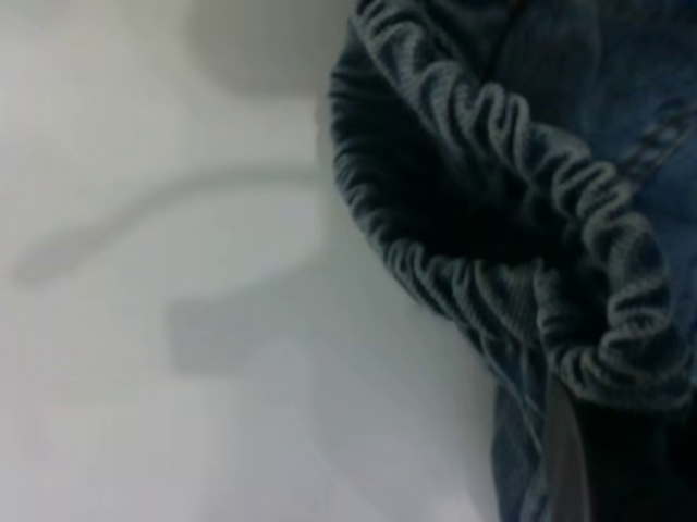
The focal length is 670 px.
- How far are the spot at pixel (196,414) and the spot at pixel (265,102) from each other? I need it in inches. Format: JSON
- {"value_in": 3.4}
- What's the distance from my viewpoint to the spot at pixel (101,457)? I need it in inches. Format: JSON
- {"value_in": 7.1}
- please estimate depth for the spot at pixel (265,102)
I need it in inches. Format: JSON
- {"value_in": 6.8}
